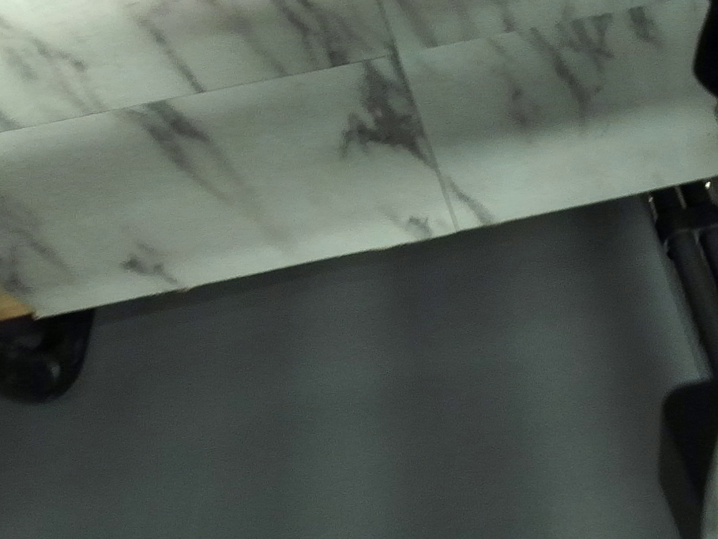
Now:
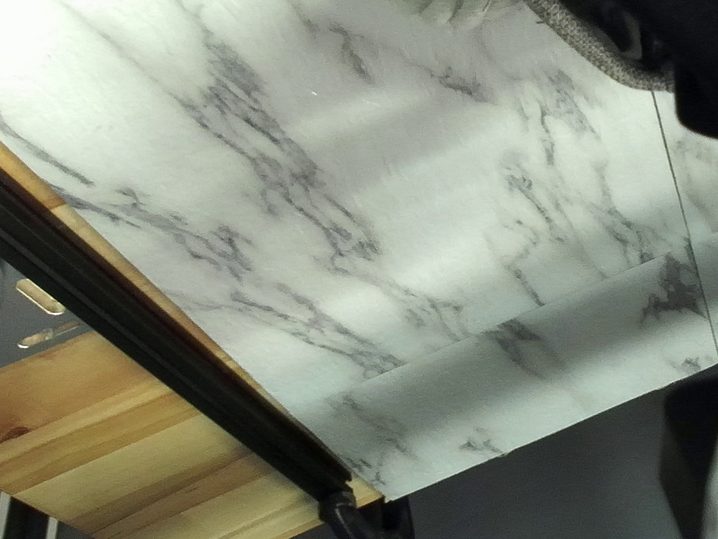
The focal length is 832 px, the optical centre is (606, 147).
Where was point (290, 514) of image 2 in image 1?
out of view
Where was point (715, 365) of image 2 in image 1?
[453, 235]
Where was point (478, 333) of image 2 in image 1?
[116, 110]
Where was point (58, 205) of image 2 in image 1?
out of view
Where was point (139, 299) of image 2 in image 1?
out of view
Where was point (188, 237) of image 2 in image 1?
out of view
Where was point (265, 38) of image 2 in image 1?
out of view
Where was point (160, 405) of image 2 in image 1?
out of view
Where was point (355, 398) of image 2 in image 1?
out of view
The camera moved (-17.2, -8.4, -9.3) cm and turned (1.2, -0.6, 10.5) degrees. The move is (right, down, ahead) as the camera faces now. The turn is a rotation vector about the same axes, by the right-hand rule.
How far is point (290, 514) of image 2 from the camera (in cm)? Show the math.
Same point in image 1: out of view, so can't triangulate
Depth ≈ 61.5 cm
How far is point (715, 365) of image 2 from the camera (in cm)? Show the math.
Same point in image 1: (453, 235)
Lens distortion: small
Corrected for the turn = (453, 235) rotated by (-1.2, 0.6, -10.5) degrees = (482, 278)
Shift in x = 482 - 715 = -233 px
Pixels from centre = 482 - 606 = -124 px
Depth = (focal length · move right - pixels from centre · move ahead) / shift = (832 · (-17.2) - (-124) · (-9.3)) / (-233) = (-14310.4 - 1153.2) / (-233) = -15463.6 / (-233) = 66.4 cm
